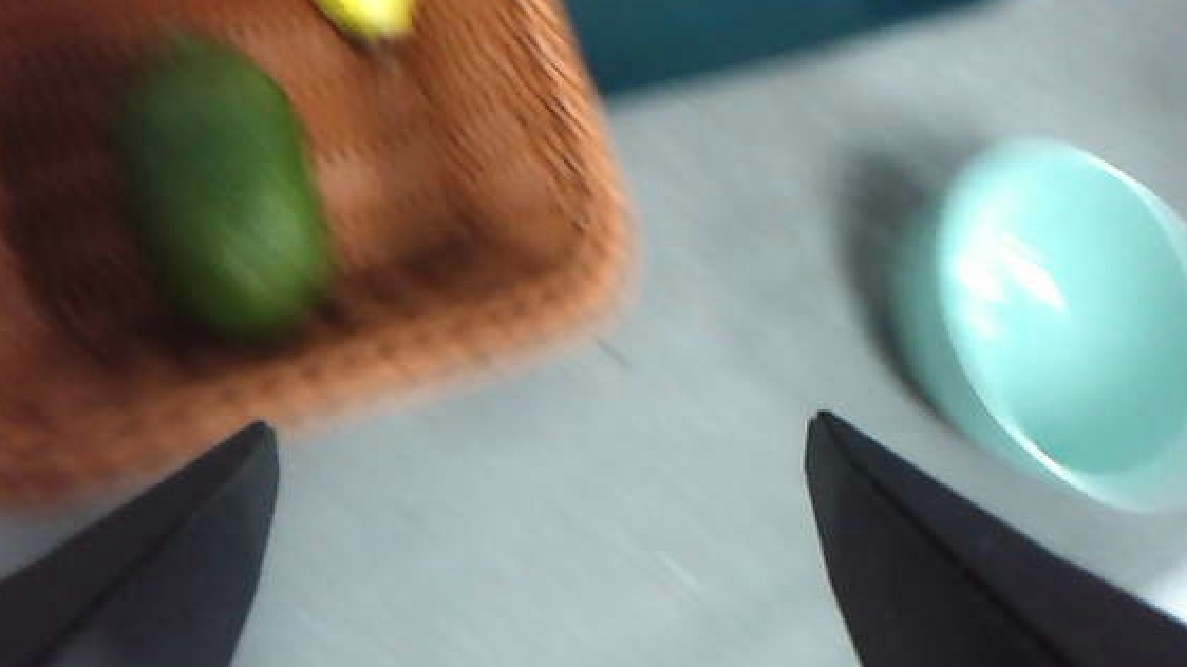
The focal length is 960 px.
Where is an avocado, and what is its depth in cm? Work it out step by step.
Position in the image: (224, 188)
Edges: (182, 38), (259, 345)
Size in the image = sqrt((259 - 182)^2 + (345 - 38)^2) = 317 px
Physical size ≈ 8.9 cm
Depth = focal length * physical size / size in the image = 960 * 8.9 / 317 = 27.0 cm
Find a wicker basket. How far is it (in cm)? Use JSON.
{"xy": [512, 87], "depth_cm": 30.5}
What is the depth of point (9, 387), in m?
0.245
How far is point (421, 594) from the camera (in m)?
0.296
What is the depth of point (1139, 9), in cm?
46.6
